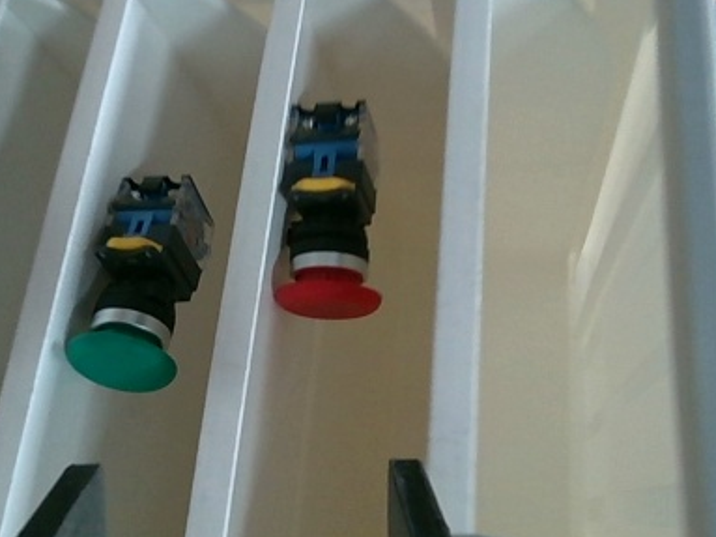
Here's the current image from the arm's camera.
Does the point at (363, 234) lie beyond 10 cm of the camera? yes
What's the z-distance of the point at (701, 131) from the camera? 20.6 cm
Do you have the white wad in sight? no
Point to a green-capped button, then give the depth in centimeters. Answer unknown if you can't see it. (141, 300), 23.8 cm
How far back from the lens is the red-capped button? Answer unknown if you can't see it. 23.9 cm
